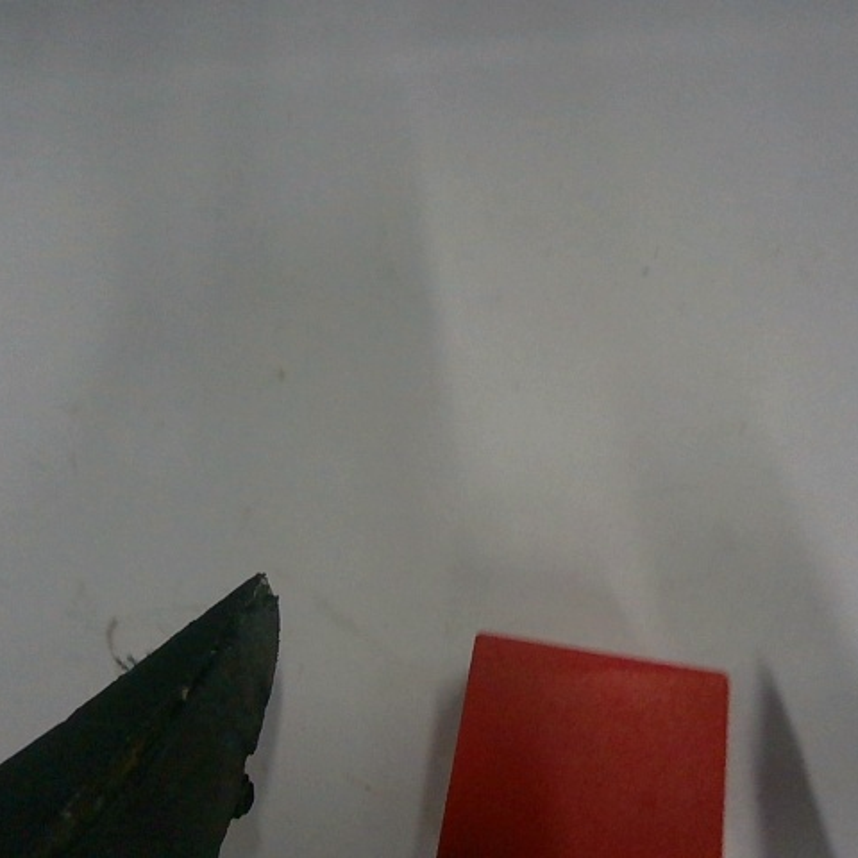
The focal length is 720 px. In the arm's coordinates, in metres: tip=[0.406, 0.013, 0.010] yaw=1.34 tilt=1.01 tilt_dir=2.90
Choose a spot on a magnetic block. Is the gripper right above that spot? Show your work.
Magnetic block: pixel (581, 751)
Where the gripper would land: (562, 642)
Offset right in the picture: about -0.001 m
Offset up in the picture: about -0.020 m
Picture right, in the arm's axes = (cos(yaw), sin(yaw)) = (cos(1.34), sin(1.34)) = (0.229, 0.973)
Picture up, in the arm's axes = (-sin(yaw), cos(yaw)) = (-0.973, 0.229)
Move = offset right * picture right + offset up * picture up = -0.001 * (0.229, 0.973) + (-0.020) * (-0.973, 0.229) = (0.019, -0.006) m
Target = tip + move = (0.406, 0.013) + (0.019, -0.006) = (0.425, 0.007) m
Distance to move = sqrt(0.019^2 + (-0.006)^2) = 0.01992 m
Lined up (within 0.02 m)? 0.01992 < 0.02, so yes
